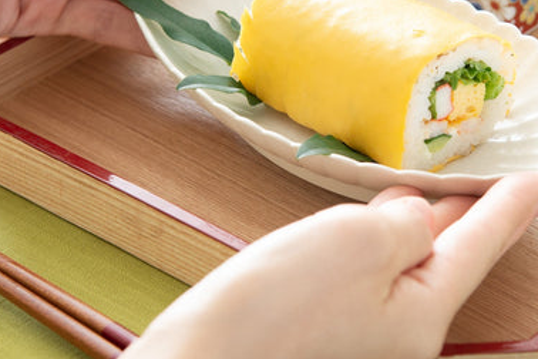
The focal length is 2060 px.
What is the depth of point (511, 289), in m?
0.794
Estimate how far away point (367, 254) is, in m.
0.713
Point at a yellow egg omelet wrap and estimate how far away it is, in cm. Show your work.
Location: (370, 64)
Edge pixels: (242, 16), (501, 116)
Size in pixels = √((501 − 242)² + (116 − 16)²) = 278 px
True size ≈ 11.1 cm
Depth = focal length × true size ÷ size in pixels = 2060 × 11.1 ÷ 278 = 82.3 cm
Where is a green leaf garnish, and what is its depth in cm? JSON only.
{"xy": [174, 20], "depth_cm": 89.0}
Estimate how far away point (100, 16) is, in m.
0.924
